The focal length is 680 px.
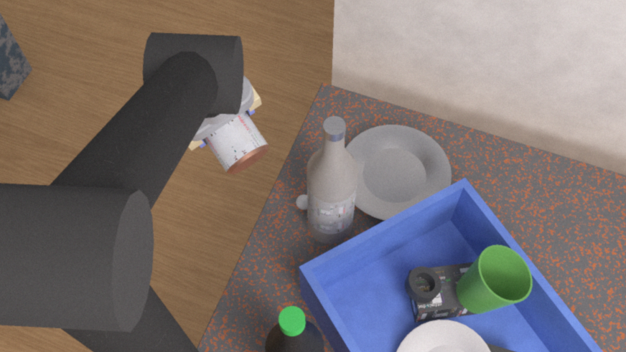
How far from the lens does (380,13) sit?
1222 millimetres

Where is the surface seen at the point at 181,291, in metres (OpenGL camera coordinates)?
(-0.375, -0.331, -1.943)

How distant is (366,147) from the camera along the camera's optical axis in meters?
1.22

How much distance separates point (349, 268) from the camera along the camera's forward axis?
108.1 cm

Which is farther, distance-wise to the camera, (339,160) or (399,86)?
(399,86)

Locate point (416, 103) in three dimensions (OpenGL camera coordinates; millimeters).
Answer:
(214, 150, -1402)

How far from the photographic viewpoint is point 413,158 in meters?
1.22

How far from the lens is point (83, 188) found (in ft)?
1.21

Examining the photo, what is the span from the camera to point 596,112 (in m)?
1.23

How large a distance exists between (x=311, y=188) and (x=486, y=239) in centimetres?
29.3

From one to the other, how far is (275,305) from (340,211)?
19.1 cm

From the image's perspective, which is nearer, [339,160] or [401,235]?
[339,160]

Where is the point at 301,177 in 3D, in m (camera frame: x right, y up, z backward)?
(-0.021, -0.003, -1.205)

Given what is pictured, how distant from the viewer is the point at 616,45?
1085 mm

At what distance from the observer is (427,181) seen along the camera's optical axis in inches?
47.04

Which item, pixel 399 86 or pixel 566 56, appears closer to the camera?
pixel 566 56

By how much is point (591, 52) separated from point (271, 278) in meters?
0.65

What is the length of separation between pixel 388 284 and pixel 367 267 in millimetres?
44

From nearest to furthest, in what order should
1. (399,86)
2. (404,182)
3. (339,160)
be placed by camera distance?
(339,160) < (404,182) < (399,86)

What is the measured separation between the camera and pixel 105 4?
8.163ft

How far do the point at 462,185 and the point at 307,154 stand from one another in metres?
0.30

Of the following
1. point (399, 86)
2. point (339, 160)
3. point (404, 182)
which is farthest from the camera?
point (399, 86)

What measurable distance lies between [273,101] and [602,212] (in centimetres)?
130.9
